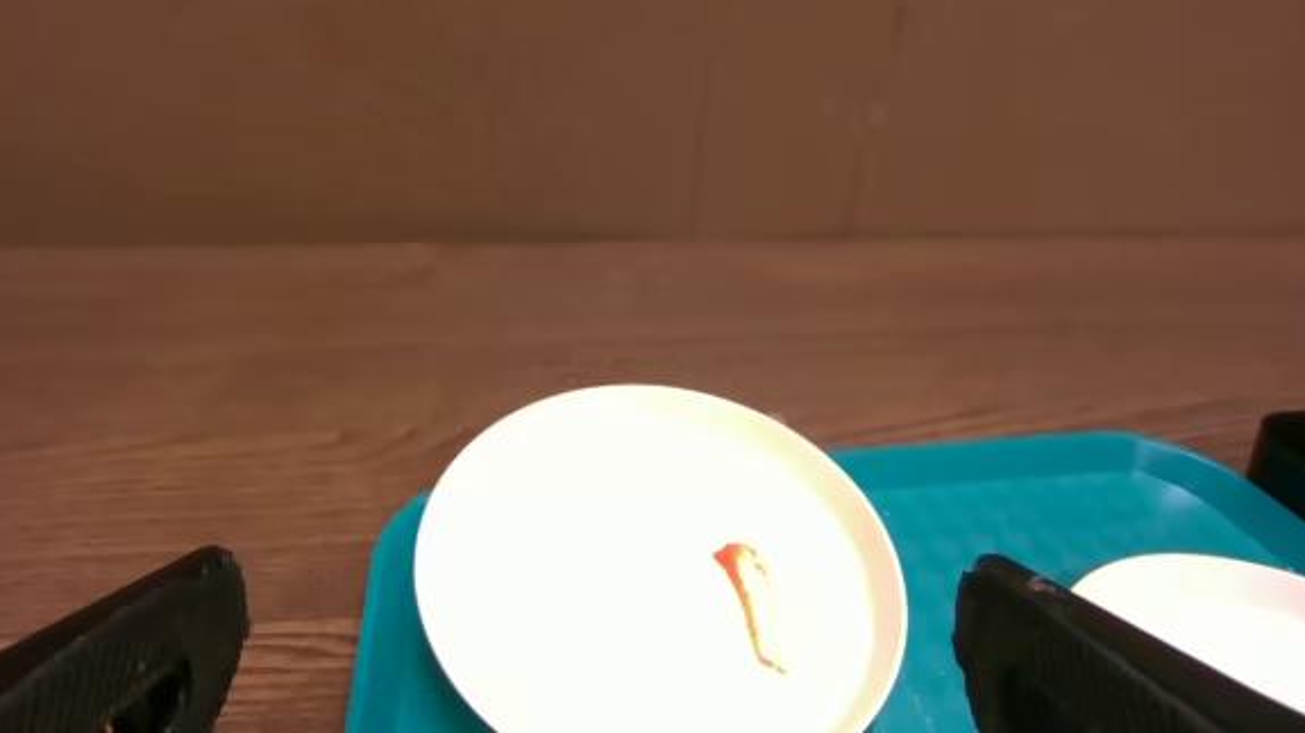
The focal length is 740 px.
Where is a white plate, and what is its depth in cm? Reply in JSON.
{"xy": [591, 498], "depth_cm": 32.7}
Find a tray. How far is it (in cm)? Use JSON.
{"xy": [1085, 498], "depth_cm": 36.2}
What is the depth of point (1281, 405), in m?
0.44
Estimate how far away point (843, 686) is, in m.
0.26
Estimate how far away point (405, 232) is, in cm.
60.2
